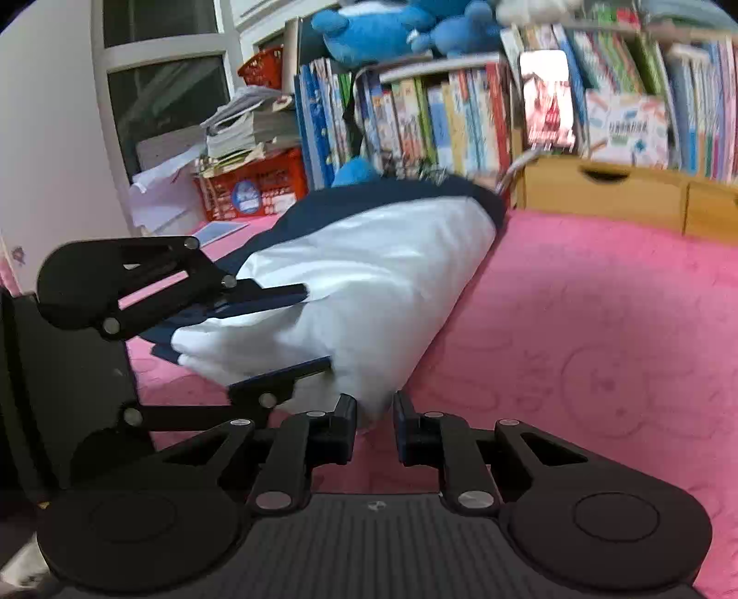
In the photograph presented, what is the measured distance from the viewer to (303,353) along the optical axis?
17.5cm

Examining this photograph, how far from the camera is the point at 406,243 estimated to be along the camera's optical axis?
0.839 feet

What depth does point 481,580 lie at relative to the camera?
0.04 meters

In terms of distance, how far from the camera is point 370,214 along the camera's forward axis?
0.31m

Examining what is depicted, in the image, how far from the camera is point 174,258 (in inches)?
5.38

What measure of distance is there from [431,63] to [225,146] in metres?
0.43

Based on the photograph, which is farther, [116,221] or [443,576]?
[116,221]

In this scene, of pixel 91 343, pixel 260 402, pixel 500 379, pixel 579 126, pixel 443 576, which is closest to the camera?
pixel 443 576

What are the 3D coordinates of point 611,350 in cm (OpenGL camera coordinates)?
(15.5, -2.4, -18.5)

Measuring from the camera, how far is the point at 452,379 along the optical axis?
19.7 centimetres

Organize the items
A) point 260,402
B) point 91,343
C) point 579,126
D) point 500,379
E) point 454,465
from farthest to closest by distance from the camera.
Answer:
1. point 579,126
2. point 500,379
3. point 260,402
4. point 91,343
5. point 454,465

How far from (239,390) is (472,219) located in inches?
10.55

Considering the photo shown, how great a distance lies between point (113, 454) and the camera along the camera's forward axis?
0.313 ft

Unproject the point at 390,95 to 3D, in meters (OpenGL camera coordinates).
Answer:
(0.023, 0.353, -0.472)

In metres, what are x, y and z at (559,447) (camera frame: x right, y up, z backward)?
(0.044, -0.032, -0.070)

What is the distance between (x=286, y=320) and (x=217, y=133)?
0.66m

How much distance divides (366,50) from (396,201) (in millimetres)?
335

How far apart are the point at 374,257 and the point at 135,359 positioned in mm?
257

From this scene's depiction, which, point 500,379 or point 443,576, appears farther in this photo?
point 500,379

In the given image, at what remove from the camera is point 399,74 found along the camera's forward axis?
0.44 meters

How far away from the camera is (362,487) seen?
0.474 ft

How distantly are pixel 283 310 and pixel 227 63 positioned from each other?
38.26 inches

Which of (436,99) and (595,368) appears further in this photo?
(436,99)
